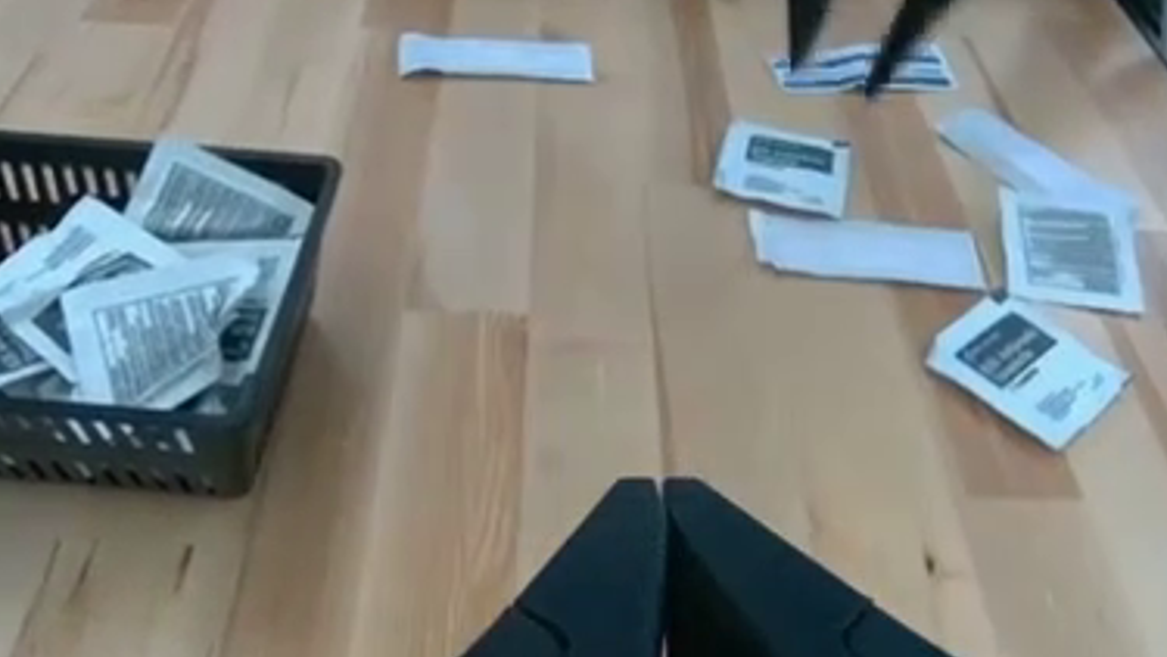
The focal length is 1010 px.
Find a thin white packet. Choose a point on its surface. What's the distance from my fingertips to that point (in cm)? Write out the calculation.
Where the fingertips would meet: pixel (666, 531), depth ≈ 11.0 cm
Thin white packet: pixel (785, 169), depth ≈ 42.5 cm
Ahead = object depth - fingertip depth = 42.5 - 11.0 = 31.5 cm
Right of the fingertips ≈ 7.9 cm
Down from the fingertips ≈ -9.7 cm
Total distance = √(ahead² + right² + down²) = √(31.5² + 7.9² + (-9.7)²) = 33.9 cm
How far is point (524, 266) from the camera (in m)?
0.377
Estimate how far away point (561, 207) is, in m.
0.402
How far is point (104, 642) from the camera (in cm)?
26.6
